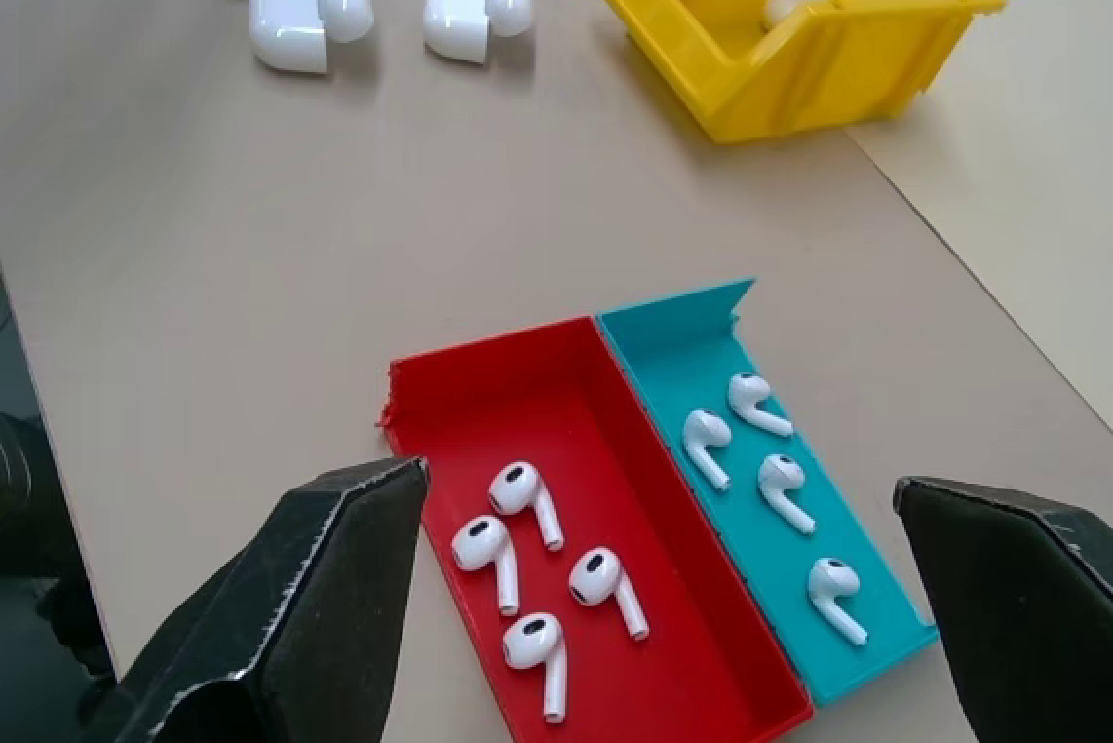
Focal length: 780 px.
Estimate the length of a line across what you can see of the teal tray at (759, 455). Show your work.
Physical span: about 14.5 cm
Opposite edges: (672, 299), (881, 671)
Span in the image = sqrt((881 - 672)^2 + (671 - 299)^2) = 427 px
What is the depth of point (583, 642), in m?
0.227
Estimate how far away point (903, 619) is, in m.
0.257
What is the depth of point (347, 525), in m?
0.074
